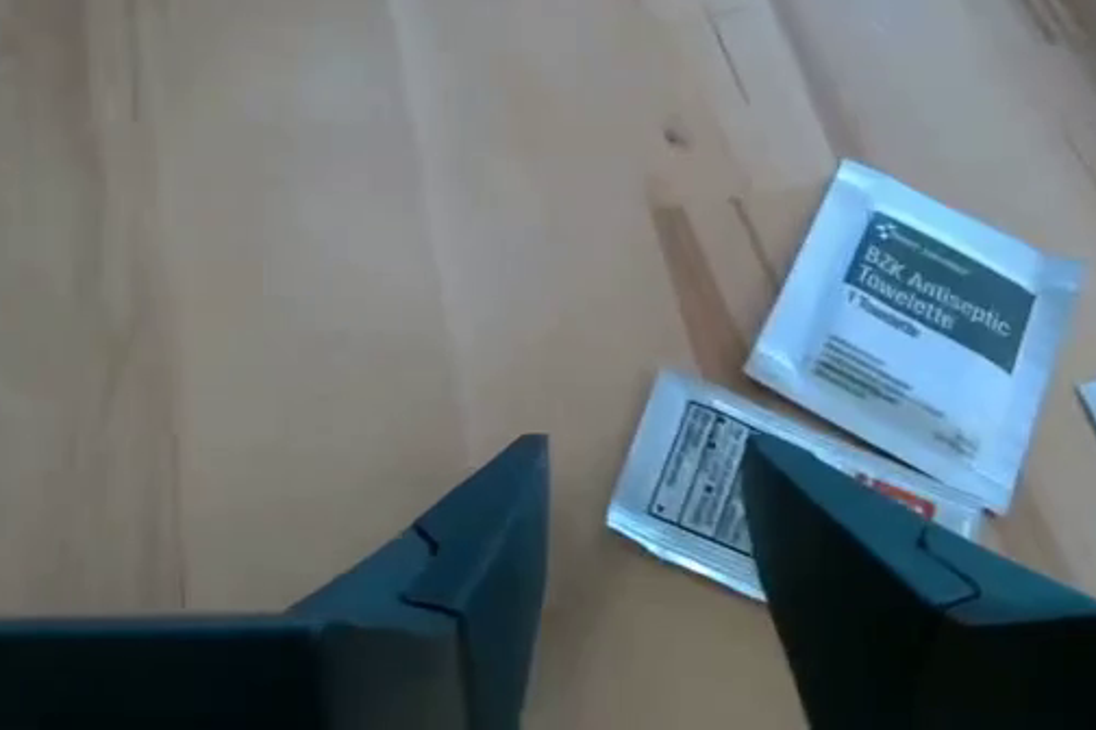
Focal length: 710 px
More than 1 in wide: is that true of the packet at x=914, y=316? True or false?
true

